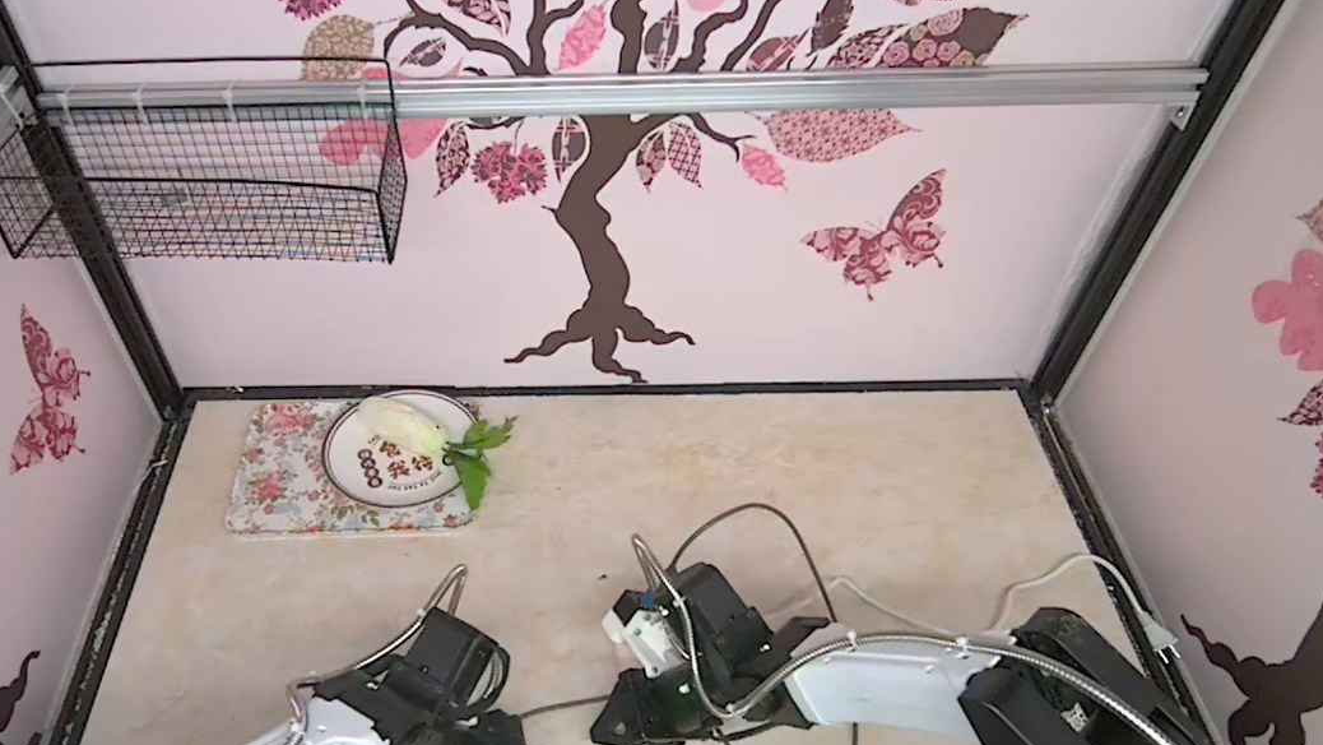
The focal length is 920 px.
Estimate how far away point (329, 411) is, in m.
1.21
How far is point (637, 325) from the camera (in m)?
1.22
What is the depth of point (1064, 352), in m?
1.21
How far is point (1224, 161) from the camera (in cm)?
96.1
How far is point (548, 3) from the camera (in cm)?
89.8
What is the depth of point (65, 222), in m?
1.04
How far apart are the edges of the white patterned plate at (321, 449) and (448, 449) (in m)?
0.16
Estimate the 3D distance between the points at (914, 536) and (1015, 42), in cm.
53.3
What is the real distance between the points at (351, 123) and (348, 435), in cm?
38.4
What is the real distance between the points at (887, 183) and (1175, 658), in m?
0.62
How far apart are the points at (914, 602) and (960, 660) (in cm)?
49.5
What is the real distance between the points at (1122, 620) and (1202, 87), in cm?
56.2
